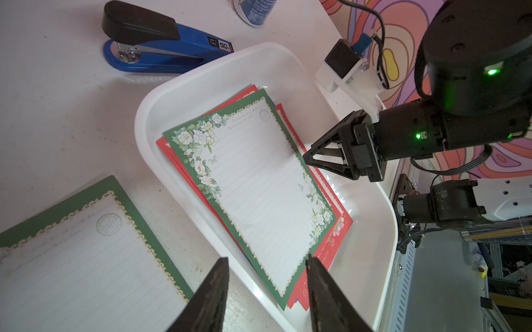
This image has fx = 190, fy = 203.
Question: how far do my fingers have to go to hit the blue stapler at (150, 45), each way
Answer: 5.1 in to the left, 4.1 in up, 6.9 in forward.

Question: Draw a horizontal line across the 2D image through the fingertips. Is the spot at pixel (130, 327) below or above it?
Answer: Below.

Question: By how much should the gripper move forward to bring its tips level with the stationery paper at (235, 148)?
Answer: About 7.3 in.

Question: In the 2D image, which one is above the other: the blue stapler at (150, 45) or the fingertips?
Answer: The blue stapler at (150, 45).

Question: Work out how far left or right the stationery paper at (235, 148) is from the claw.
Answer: 1.8 in to the left.

